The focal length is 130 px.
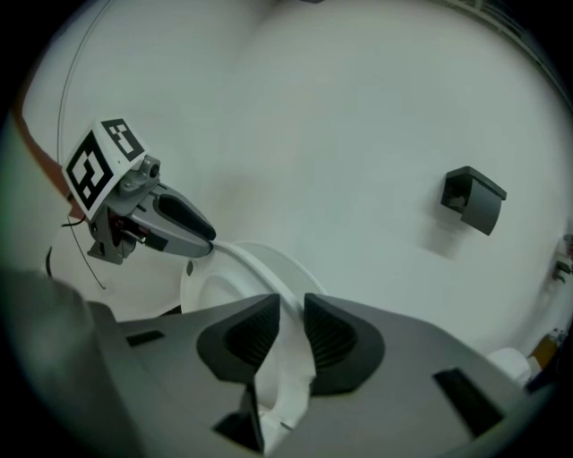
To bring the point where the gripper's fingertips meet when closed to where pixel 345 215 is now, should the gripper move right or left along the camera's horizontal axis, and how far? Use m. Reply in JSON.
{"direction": "right", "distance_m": 0.180}

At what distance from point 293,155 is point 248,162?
20.4 cm

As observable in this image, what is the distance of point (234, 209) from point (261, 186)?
0.618ft

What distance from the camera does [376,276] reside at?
37.8 cm

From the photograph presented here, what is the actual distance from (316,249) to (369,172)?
29.6 cm

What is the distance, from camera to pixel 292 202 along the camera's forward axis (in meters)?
0.466

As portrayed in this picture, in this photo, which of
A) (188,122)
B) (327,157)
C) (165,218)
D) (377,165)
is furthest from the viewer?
(188,122)

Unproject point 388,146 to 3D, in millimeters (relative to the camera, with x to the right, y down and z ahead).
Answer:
(288, -239, 304)

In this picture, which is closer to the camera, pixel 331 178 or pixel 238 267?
pixel 238 267

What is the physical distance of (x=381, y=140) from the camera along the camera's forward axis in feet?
1.012

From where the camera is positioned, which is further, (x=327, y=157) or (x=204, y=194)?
(x=204, y=194)

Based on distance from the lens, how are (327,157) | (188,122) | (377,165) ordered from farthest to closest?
(188,122), (327,157), (377,165)

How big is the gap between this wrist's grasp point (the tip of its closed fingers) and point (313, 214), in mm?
359

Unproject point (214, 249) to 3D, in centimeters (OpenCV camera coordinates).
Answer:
(-9.6, 2.7, 16.0)

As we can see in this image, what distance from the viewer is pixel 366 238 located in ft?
1.240

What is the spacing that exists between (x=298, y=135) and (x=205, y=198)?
1.926ft

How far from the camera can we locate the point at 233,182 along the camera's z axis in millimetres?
573

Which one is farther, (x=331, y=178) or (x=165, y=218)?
(x=331, y=178)

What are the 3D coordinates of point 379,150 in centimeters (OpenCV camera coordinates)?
(26.3, -22.7, 31.9)

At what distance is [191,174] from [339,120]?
81.9 cm

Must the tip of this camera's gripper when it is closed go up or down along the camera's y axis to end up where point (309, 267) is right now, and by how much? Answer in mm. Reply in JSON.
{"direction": "down", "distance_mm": 88}

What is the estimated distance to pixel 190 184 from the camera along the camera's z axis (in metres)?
0.698

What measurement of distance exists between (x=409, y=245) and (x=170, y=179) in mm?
995

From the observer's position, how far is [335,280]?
1.447ft

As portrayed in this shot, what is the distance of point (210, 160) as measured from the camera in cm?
61.8

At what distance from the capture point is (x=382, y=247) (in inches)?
14.16

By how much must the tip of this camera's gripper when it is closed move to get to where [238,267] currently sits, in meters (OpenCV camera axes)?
(-0.049, -0.010, 0.034)
